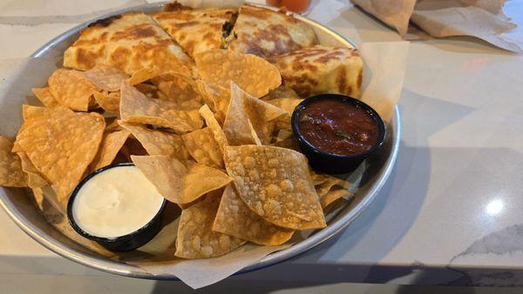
nearer to lens (the browned quesadilla wedge near (126, 46) / the salsa near (338, 127)) = The salsa
viewer distance to the white dipping sauce = 336 mm
point (485, 190) depth (from camera) = 378 mm
the tortilla chip near (275, 185) depth value = 336 mm
